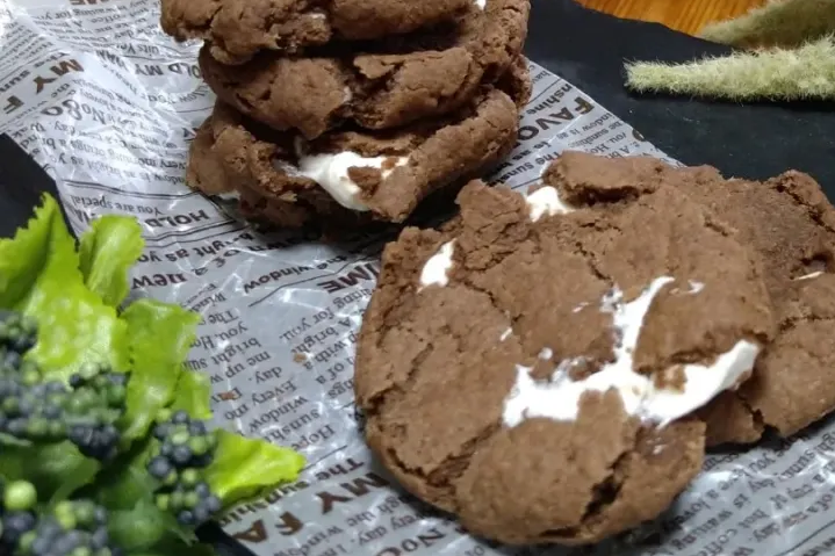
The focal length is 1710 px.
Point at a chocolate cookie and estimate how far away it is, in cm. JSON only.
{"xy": [558, 353], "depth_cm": 33.9}
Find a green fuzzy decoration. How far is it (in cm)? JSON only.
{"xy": [790, 70], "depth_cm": 42.6}
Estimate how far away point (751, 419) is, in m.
0.34
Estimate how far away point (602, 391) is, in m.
0.33
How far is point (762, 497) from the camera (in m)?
0.34
